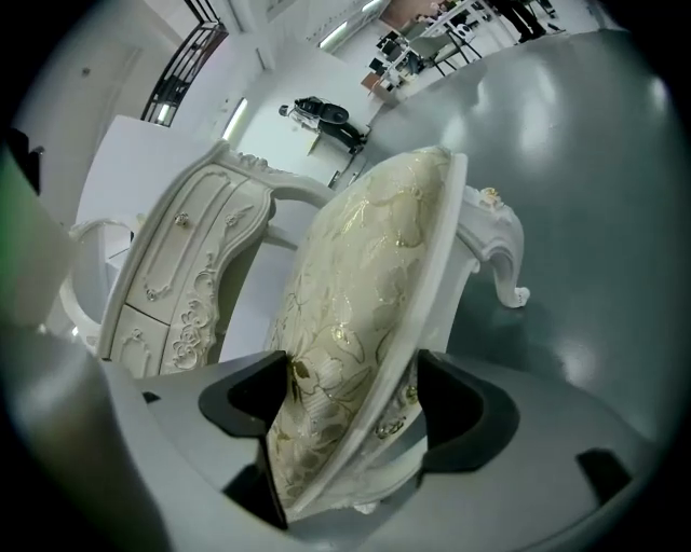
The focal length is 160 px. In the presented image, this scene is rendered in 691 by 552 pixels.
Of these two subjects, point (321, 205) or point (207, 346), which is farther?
point (321, 205)

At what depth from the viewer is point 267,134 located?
2397 mm

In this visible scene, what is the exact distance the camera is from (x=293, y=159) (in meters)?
2.77

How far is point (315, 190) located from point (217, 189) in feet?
0.84

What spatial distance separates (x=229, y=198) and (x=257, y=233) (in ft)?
0.35

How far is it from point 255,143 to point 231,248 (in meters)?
3.65

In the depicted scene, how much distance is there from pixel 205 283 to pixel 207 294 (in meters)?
0.02

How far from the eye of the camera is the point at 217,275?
0.28 metres

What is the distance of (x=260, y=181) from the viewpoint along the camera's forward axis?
368mm

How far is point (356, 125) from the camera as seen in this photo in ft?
7.72

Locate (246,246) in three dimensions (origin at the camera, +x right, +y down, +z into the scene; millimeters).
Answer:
(-232, -63, 332)

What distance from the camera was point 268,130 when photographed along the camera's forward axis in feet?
7.77

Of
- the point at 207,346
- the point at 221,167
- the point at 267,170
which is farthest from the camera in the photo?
the point at 267,170

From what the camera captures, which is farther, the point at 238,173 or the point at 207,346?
the point at 238,173

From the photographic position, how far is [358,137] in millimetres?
2329

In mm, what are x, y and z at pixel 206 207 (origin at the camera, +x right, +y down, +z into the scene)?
(-308, -144, 273)

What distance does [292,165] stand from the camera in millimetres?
2830

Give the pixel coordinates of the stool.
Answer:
[368,280]
